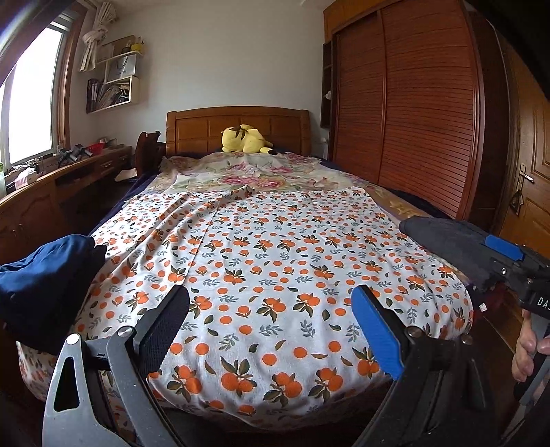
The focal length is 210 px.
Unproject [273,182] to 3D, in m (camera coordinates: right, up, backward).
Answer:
(0.014, 0.270, -1.149)

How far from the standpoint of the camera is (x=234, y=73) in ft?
5.41

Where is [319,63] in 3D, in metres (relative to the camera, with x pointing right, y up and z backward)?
(0.527, 1.804, -1.712)

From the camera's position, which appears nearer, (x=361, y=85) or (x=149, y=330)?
(x=149, y=330)

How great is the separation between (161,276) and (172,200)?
21.61 inches

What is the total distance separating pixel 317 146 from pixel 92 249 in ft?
7.31

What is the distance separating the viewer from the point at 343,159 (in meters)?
1.65

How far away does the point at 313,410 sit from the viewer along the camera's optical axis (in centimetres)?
22.2

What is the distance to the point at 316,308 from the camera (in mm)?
350

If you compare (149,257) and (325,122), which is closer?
(149,257)

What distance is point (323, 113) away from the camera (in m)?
1.95

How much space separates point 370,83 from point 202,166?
1.38m

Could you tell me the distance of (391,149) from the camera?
1066mm

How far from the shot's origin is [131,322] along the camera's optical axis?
28.9cm

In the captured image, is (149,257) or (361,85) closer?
(149,257)

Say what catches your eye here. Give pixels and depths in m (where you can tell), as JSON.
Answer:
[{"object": "door", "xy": [533, 179]}, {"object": "orange-print sheet", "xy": [275, 261], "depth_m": 0.491}, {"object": "navy blue garment", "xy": [45, 275]}]

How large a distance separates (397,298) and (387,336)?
1.203ft

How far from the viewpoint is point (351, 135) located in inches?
58.02
